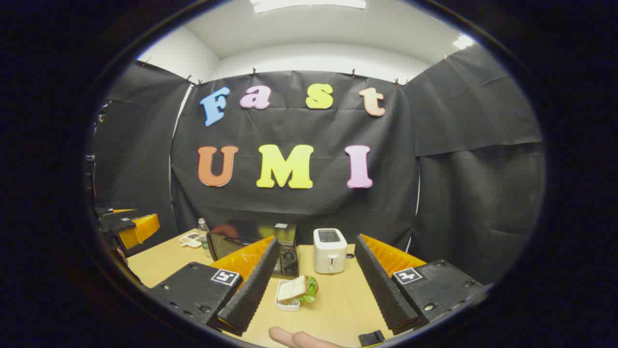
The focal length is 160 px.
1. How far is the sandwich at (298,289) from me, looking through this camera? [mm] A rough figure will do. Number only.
324
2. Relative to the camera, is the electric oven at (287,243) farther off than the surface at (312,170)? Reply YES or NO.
NO.
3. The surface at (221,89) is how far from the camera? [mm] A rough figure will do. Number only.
911
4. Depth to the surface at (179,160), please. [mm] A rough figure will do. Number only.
899
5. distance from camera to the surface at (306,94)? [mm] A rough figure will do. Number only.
980
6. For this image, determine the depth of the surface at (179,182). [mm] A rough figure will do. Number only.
901
